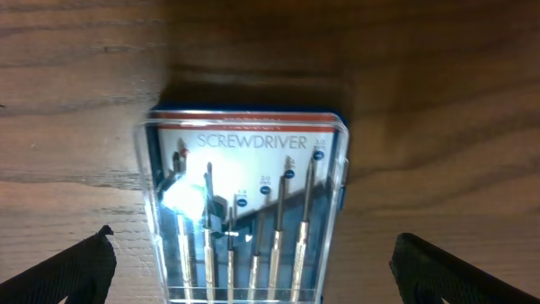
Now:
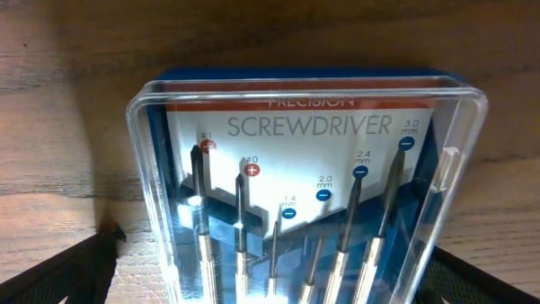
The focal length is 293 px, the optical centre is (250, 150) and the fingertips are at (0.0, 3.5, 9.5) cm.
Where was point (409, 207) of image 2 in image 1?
[321, 200]
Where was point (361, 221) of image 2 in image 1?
[288, 208]
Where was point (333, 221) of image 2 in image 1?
[271, 208]
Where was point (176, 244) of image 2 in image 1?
[162, 223]
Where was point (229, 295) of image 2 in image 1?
[200, 265]
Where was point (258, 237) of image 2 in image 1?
[218, 218]
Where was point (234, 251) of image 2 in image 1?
[203, 229]
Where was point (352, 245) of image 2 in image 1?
[284, 226]
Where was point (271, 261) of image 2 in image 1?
[228, 236]
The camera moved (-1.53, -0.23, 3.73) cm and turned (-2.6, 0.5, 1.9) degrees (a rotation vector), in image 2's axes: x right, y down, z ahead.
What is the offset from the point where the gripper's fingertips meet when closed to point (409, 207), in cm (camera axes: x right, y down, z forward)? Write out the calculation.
Match in image 1: (321, 200)
Lens distortion: small
Corrected for the turn = (321, 200) rotated by (2.6, -0.5, -1.9) degrees = (319, 184)
Disparity in x = 319 - 409 = -90 px
Pixels from centre = 319 - 250 = 69 px
Depth = (focal length * move right - pixels from centre * move ahead) / disparity = (293 * (-1.53) - 69 * 3.73) / (-90) = (-448.29 - 257.37) / (-90) = -705.66 / (-90) = 7.8 cm
Right of the camera = (x - centre x) * depth / focal length = (409 - 250) * 7.8 / 293 = 4.2 cm
Down from the camera = (y - centre y) * depth / focal length = (207 - 150) * 7.8 / 293 = 1.5 cm
From the fingertips = (right, down, depth) - fingertips = (4.2, 1.5, 7.8) - (0.0, 3.5, 9.5) = (4.2, -2.0, -1.7) cm
Between the fingers? no
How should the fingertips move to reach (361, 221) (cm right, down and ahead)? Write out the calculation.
Match in image 1: (288, 208)
Lens distortion: small
Corrected for the turn = (288, 208) rotated by (2.6, -0.5, -1.9) degrees = (287, 193)
Disparity in x = 287 - 361 = -74 px
Pixels from centre = 287 - 250 = 37 px
Depth = (focal length * move right - pixels from centre * move ahead) / disparity = (293 * (-1.53) - 37 * 3.73) / (-74) = (-448.29 - 138.01) / (-74) = -586.3 / (-74) = 7.9 cm
Right of the camera = (x - centre x) * depth / focal length = (361 - 250) * 7.9 / 293 = 3.0 cm
Down from the camera = (y - centre y) * depth / focal length = (221 - 150) * 7.9 / 293 = 1.9 cm
From the fingertips = (right, down, depth) - fingertips = (3.0, 1.9, 7.9) - (0.0, 3.5, 9.5) = (3.0, -1.6, -1.6) cm
Between the fingers? no
